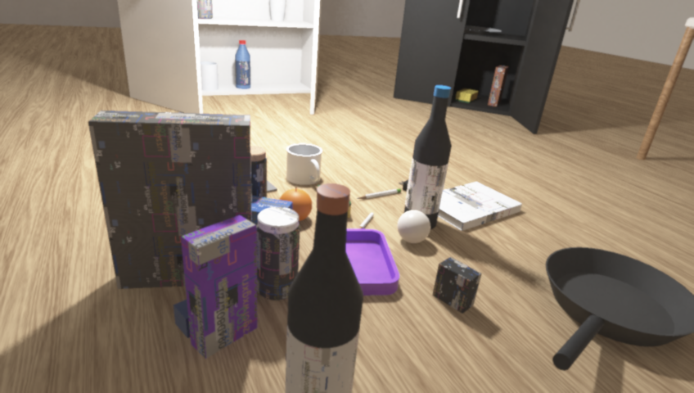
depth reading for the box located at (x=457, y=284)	0.712 meters
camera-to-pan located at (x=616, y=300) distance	0.780 meters
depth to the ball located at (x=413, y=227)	0.869 meters
